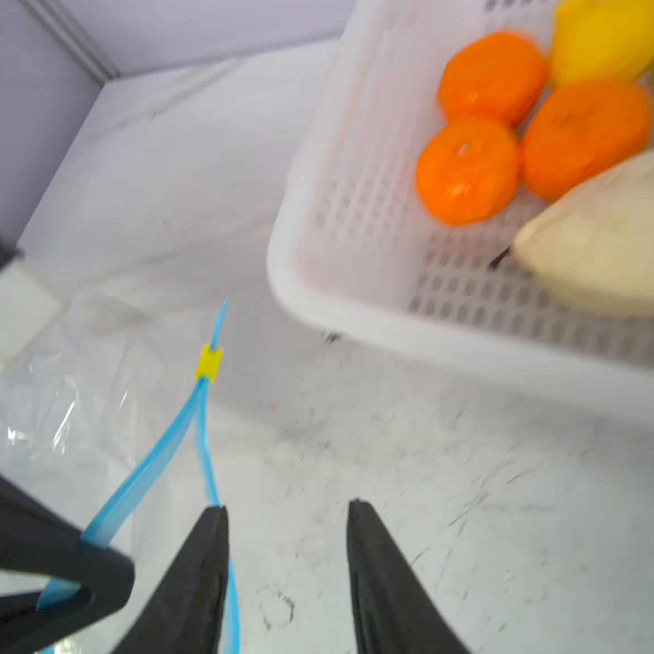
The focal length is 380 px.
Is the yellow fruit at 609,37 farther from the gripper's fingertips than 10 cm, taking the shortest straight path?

Yes.

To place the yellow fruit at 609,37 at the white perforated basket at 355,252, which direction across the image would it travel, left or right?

Left.

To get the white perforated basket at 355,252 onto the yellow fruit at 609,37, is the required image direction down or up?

Up.

